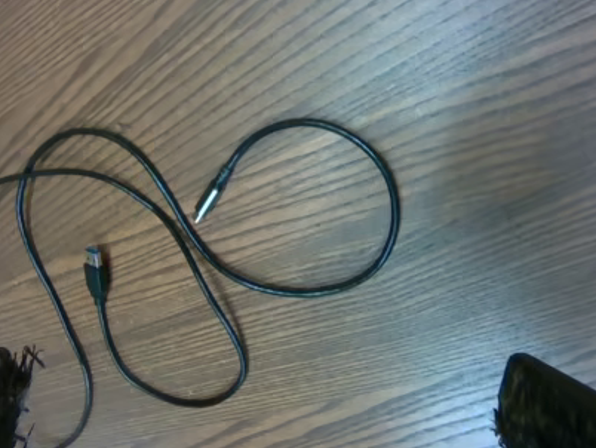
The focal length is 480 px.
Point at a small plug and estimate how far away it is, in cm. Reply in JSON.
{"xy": [97, 269], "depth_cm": 35.8}
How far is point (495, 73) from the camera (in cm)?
24.8
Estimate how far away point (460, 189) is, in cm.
26.5
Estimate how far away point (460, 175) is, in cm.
26.4
